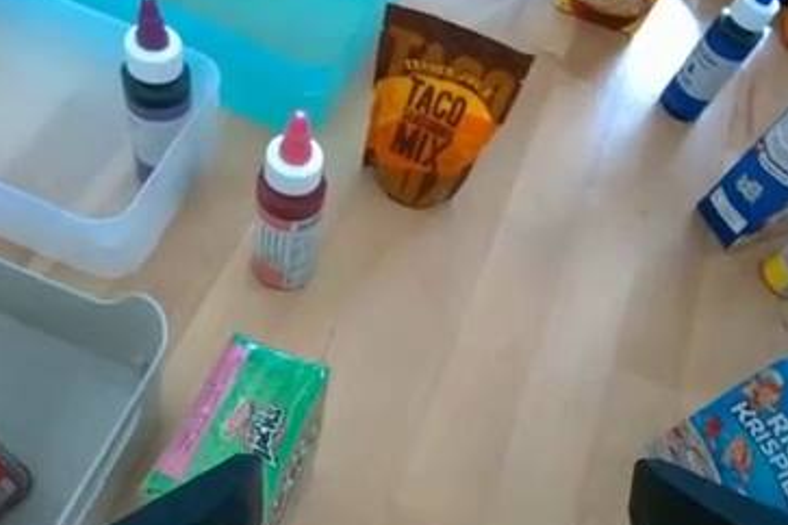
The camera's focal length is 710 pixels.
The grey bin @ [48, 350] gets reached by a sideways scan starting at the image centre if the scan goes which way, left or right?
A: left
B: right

A

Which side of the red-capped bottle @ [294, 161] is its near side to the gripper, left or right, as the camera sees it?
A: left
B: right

B

